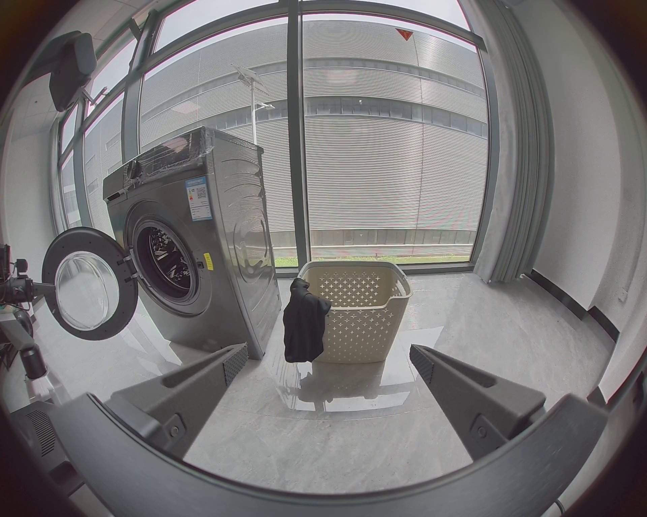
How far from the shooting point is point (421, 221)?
1179 millimetres

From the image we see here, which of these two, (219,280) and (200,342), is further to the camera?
(200,342)

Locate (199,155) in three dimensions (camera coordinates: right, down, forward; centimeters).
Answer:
(-29.2, -24.1, 32.2)

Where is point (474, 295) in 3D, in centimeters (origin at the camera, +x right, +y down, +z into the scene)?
(103.2, 26.3, 95.5)

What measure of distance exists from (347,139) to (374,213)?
51.8 cm

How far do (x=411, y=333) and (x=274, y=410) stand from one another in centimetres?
68.2

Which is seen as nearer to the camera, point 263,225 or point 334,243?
point 263,225

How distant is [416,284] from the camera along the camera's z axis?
114.3 centimetres

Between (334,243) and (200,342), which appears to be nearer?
(200,342)

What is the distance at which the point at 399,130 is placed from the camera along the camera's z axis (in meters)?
0.91

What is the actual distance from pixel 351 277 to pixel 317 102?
1053 millimetres

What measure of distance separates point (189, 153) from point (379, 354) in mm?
877

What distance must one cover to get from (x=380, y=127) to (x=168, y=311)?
1.49 meters

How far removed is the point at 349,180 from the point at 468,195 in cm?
94.4

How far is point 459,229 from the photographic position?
1.19 meters

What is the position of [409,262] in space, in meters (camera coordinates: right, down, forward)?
(0.696, 0.040, 1.328)

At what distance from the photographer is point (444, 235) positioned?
4.000ft

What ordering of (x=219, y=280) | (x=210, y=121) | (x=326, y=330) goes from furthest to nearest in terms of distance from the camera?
(x=210, y=121) > (x=326, y=330) > (x=219, y=280)

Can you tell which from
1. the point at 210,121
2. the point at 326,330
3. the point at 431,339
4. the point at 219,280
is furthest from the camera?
the point at 210,121

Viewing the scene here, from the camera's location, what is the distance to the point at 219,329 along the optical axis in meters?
0.57

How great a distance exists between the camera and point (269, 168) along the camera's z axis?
1.00 meters

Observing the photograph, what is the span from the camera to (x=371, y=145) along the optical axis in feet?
3.17
